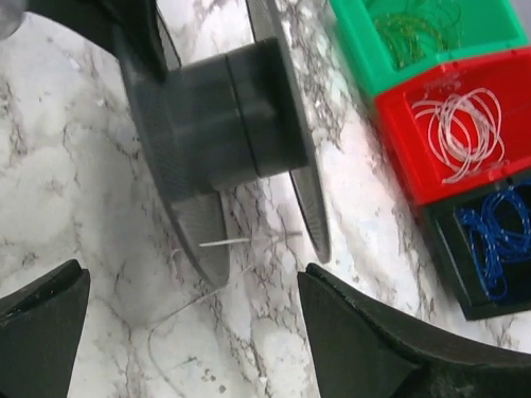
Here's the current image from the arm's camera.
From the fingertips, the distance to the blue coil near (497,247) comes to 444 millimeters.
